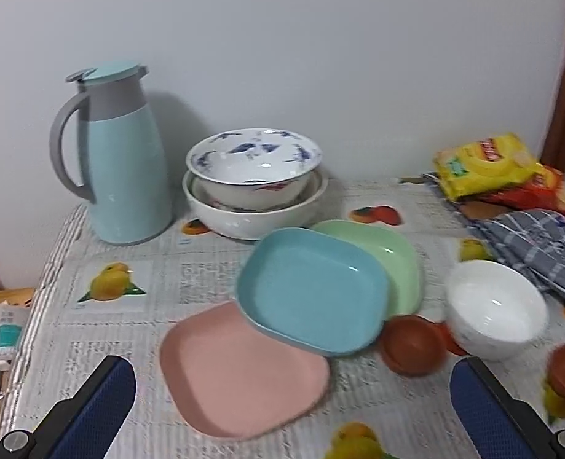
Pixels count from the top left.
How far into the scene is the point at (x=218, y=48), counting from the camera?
51.3 cm.
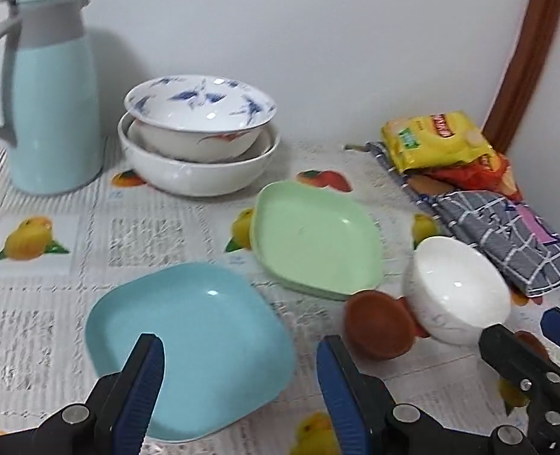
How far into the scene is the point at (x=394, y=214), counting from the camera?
48.9 cm.
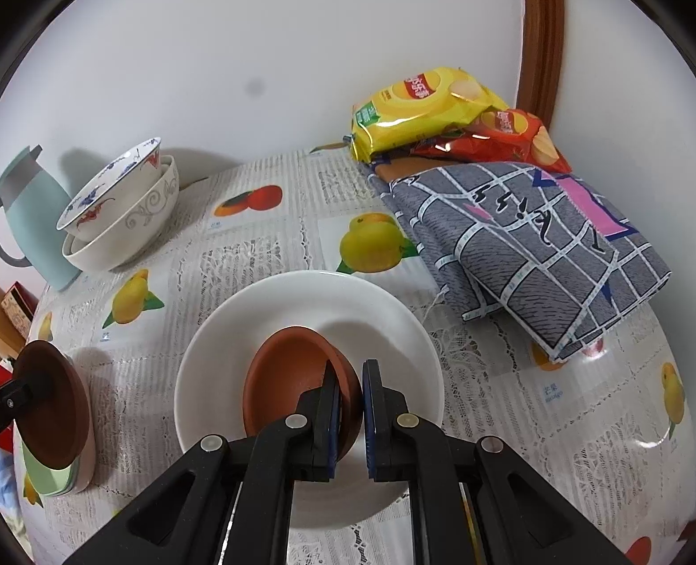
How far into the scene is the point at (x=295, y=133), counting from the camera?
36.6 cm.
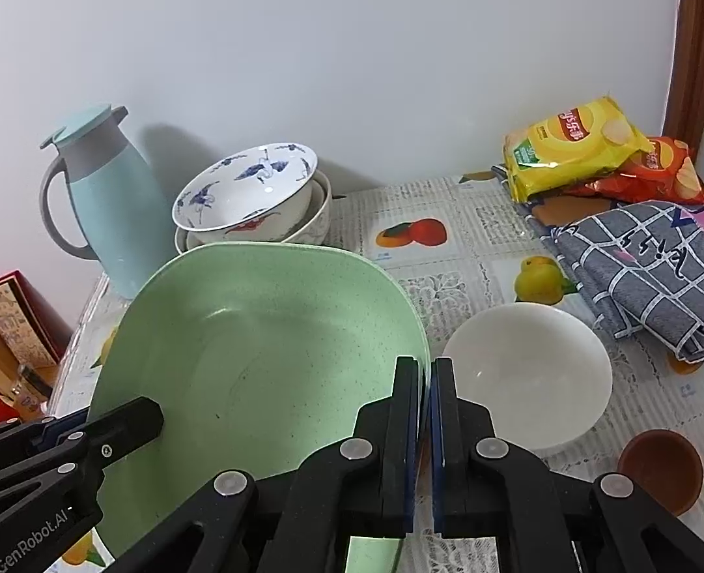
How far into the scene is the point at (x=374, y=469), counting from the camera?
7.7 cm.
